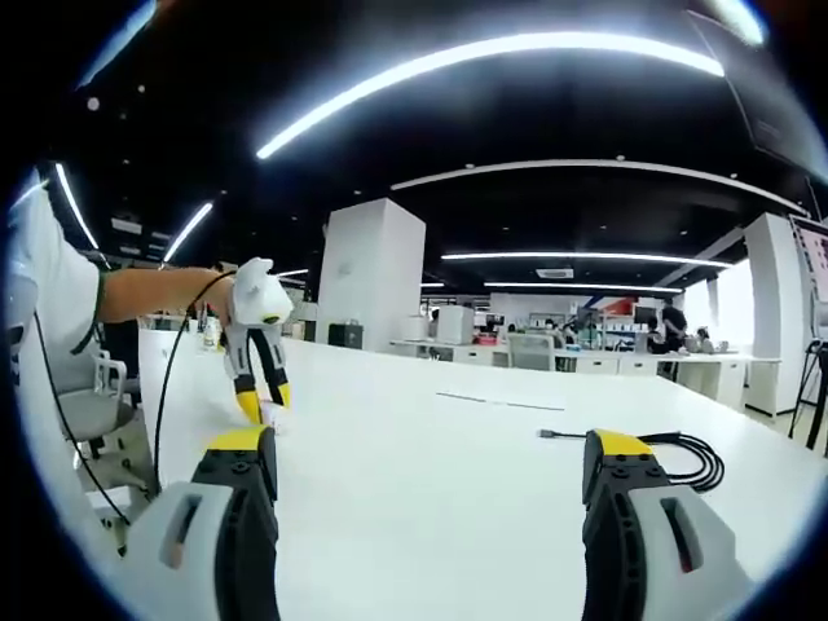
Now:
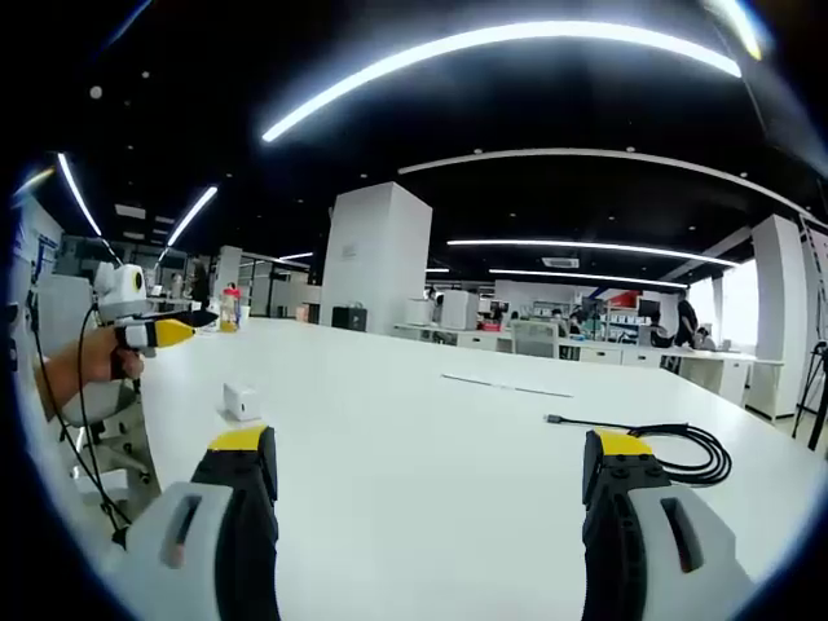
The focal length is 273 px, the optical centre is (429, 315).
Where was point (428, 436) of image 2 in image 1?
[425, 452]
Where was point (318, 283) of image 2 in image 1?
[314, 300]
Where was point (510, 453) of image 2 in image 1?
[505, 467]
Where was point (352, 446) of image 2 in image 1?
[350, 464]
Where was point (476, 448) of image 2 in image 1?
[472, 462]
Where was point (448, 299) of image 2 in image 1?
[443, 314]
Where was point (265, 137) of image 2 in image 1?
[260, 154]
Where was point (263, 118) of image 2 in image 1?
[258, 134]
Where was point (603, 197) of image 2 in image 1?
[595, 206]
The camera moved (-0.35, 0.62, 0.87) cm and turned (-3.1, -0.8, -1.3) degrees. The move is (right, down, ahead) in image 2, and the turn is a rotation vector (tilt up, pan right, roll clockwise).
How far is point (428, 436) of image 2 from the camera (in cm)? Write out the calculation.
Match in image 1: (425, 452)
Lens distortion: too large to triangulate
Depth ≈ 29.3 cm
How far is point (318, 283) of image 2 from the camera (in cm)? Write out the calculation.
Match in image 1: (314, 300)
Lens distortion: small
Without the rotation = (314, 300) rotated by (3.1, 0.8, 1.3) degrees = (318, 283)
Shift in x = 318 − 318 = 0 px, too small to triangulate
Depth ≈ 385.0 cm
